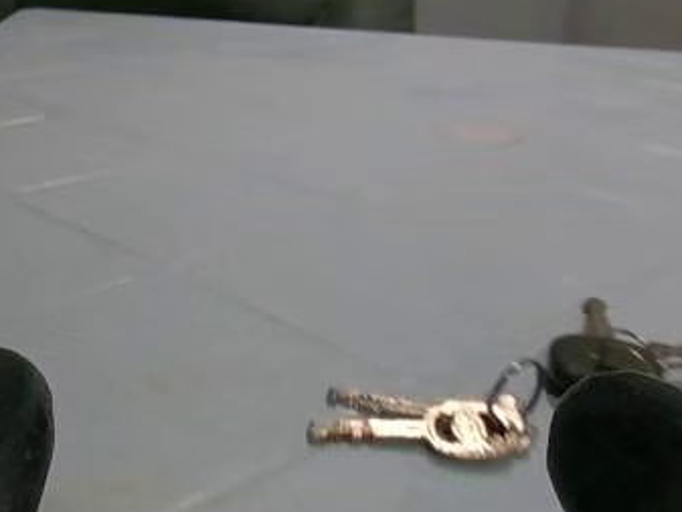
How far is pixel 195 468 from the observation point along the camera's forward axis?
0.210 m

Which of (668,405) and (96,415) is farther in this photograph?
(96,415)

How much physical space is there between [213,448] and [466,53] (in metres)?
0.649

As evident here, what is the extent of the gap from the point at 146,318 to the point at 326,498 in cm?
10.5

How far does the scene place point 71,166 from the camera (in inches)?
16.36

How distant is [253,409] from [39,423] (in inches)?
5.74

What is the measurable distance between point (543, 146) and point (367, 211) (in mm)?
177

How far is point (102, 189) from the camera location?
39.2cm

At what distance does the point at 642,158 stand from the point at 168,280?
32.9 cm

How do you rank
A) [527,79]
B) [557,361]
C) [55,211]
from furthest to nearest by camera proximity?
[527,79] > [55,211] > [557,361]

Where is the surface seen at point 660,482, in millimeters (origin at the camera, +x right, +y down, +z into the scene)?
(32, 23, 85)

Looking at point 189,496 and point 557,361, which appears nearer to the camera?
point 189,496

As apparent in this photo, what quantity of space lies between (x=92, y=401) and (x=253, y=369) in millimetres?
52

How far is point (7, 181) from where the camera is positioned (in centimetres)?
38.9

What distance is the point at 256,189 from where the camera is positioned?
410 millimetres

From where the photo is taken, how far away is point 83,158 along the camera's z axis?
43.0 centimetres

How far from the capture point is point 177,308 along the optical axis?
28.9 cm

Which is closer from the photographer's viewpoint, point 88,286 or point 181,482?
point 181,482

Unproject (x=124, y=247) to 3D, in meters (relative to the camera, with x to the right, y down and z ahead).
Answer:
(-0.089, -0.004, 0.332)

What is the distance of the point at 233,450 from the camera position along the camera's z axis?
219 millimetres

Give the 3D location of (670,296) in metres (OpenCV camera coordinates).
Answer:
(0.127, 0.016, 0.334)

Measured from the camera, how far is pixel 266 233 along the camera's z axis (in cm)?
35.9

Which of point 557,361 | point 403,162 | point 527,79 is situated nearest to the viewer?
point 557,361
